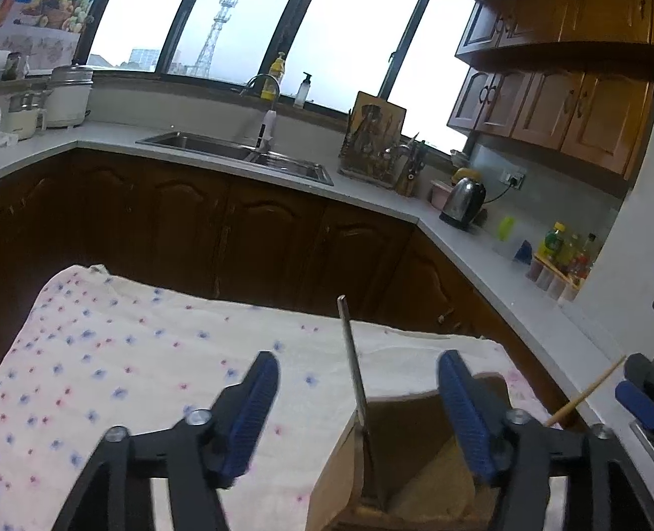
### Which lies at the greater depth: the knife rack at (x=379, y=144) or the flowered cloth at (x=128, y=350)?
Depth comparison of the knife rack at (x=379, y=144) and the flowered cloth at (x=128, y=350): the farther is the knife rack.

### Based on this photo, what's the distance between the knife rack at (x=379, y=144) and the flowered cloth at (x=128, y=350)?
The 3D distance between the knife rack at (x=379, y=144) and the flowered cloth at (x=128, y=350) comes to 136.9 centimeters.

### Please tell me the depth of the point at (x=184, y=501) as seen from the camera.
The depth of the point at (x=184, y=501) is 4.5 centimeters.

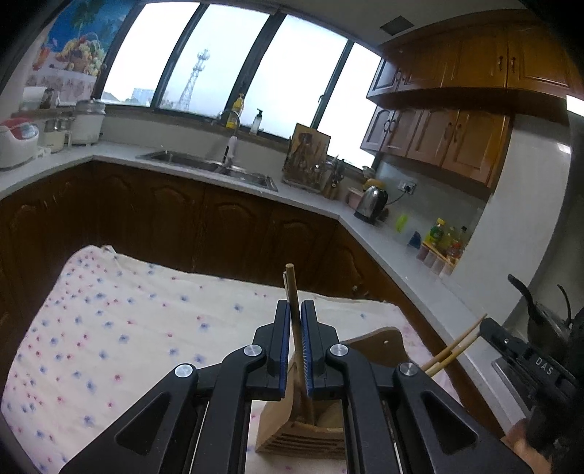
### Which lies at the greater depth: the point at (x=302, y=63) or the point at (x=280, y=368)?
Depth comparison of the point at (x=302, y=63) and the point at (x=280, y=368): the farther is the point at (x=302, y=63).

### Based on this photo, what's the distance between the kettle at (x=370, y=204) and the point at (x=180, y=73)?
The 3D distance between the kettle at (x=370, y=204) and the point at (x=180, y=73) comes to 169.6 centimeters.

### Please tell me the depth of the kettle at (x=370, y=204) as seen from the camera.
The depth of the kettle at (x=370, y=204) is 130.8 centimeters.

